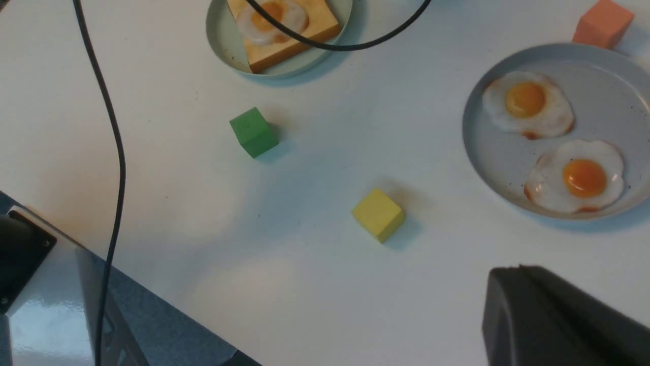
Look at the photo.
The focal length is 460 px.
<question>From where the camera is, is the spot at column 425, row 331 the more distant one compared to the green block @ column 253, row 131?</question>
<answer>No</answer>
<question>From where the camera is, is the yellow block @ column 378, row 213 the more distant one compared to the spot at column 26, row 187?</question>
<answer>No</answer>
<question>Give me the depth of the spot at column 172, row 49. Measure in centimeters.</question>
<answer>60.8 cm</answer>
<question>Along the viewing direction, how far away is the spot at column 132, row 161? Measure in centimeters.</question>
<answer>56.0 cm</answer>
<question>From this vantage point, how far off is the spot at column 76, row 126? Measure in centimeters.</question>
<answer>60.0 cm</answer>
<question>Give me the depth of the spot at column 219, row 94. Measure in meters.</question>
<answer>0.566 m</answer>
